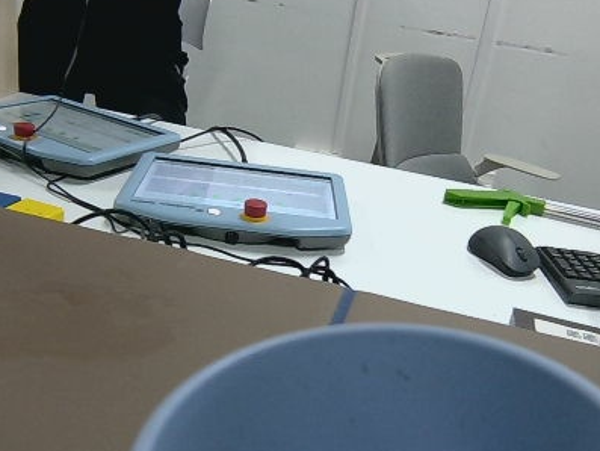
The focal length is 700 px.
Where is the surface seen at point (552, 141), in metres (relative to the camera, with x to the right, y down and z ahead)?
(0.865, -0.288, 2.389)

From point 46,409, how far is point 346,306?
0.238 m

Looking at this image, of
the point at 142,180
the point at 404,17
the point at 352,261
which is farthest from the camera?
the point at 404,17

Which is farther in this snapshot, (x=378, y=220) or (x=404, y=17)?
(x=404, y=17)

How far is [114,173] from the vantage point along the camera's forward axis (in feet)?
3.352

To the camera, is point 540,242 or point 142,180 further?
point 540,242

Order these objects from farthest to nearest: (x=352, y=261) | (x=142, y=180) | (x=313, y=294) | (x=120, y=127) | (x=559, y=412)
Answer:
(x=120, y=127) → (x=142, y=180) → (x=352, y=261) → (x=313, y=294) → (x=559, y=412)

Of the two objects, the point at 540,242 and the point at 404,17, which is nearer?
the point at 540,242

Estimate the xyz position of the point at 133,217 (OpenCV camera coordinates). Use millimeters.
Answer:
(-202, -10, 852)

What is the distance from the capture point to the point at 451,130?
5.961ft

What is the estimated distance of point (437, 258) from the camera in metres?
0.903

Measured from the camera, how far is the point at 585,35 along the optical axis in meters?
2.248

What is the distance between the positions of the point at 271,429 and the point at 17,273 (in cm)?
42.2

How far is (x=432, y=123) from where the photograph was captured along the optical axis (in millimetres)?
1731

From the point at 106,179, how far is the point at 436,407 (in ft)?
2.940

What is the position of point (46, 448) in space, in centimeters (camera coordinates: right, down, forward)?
(-13.1, 11.5, 36.1)

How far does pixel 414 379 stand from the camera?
15.8cm

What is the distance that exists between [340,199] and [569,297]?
1.052 feet

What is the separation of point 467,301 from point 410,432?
664 mm

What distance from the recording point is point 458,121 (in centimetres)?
184.0

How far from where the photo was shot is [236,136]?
1.247 metres

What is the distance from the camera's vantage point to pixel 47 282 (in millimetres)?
515

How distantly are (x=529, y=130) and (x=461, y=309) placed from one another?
177.3 cm
